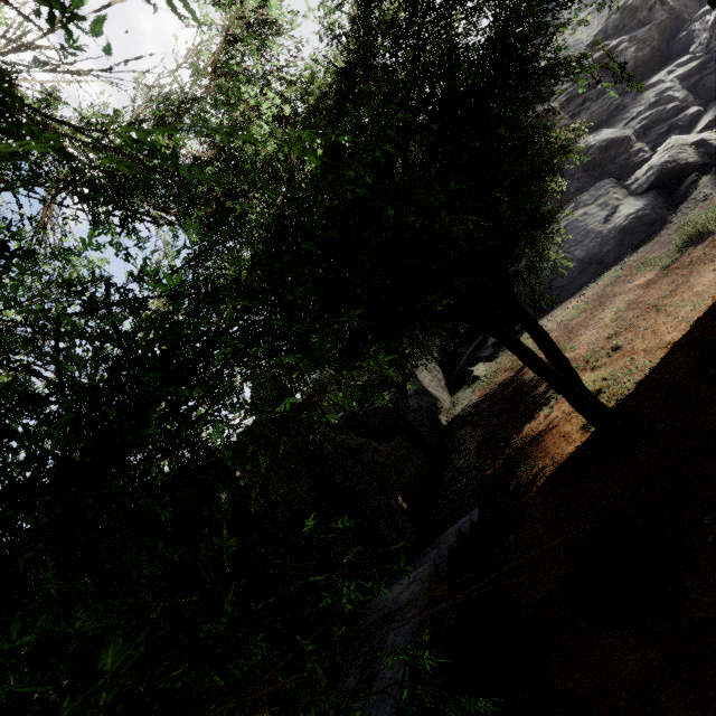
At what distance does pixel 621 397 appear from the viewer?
8680mm

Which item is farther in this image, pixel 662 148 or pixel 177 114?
pixel 662 148

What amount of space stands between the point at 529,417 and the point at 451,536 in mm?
5144

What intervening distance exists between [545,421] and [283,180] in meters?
9.52

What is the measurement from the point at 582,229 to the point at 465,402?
1067cm

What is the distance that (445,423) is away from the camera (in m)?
17.7

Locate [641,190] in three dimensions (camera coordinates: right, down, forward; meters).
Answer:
(13.12, -7.74, 16.56)

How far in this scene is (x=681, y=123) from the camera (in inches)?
696

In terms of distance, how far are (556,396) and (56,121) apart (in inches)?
482

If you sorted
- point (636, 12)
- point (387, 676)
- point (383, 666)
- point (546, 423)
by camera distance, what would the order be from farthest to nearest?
point (636, 12) → point (546, 423) → point (387, 676) → point (383, 666)

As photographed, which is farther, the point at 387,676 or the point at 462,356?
the point at 462,356

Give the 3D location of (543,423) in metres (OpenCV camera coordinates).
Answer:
(5.49, 1.94, 10.61)

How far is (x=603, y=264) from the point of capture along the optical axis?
17.3 meters

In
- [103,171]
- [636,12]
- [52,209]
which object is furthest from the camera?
[636,12]

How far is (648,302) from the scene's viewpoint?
37.0ft

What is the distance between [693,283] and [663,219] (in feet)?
26.1

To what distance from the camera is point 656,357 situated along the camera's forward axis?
8781 millimetres

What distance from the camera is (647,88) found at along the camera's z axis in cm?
1911

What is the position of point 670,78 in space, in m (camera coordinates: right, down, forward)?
(16.09, -14.36, 18.42)

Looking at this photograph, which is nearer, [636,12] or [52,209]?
[52,209]

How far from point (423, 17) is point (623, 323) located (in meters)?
10.4

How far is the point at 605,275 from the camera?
53.4 ft

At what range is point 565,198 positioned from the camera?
2106 cm
